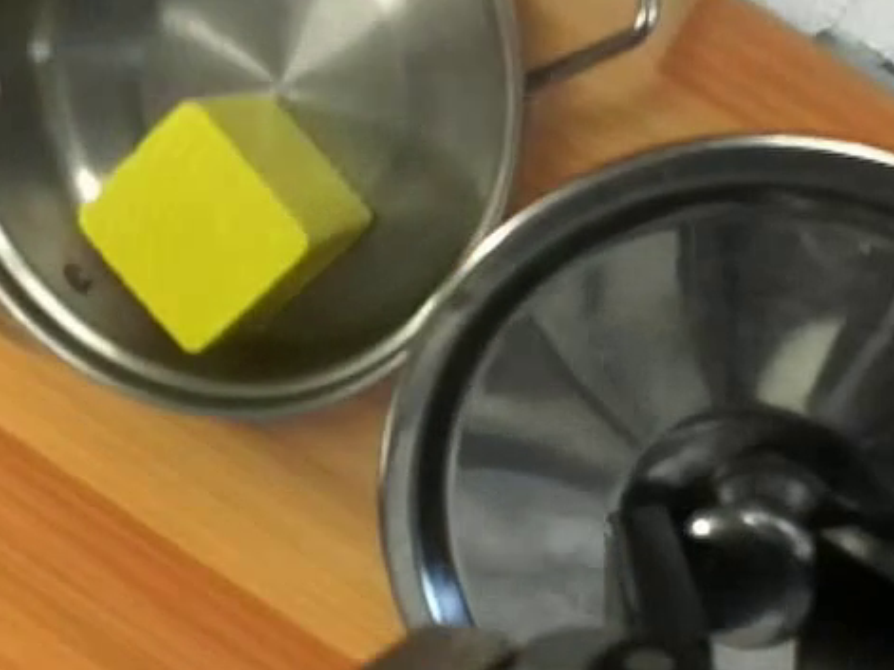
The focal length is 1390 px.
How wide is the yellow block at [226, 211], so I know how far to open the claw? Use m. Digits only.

0.039

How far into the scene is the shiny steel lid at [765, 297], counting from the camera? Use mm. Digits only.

173

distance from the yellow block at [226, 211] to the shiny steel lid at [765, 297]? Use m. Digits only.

0.092

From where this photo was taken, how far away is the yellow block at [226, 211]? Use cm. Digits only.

21.8

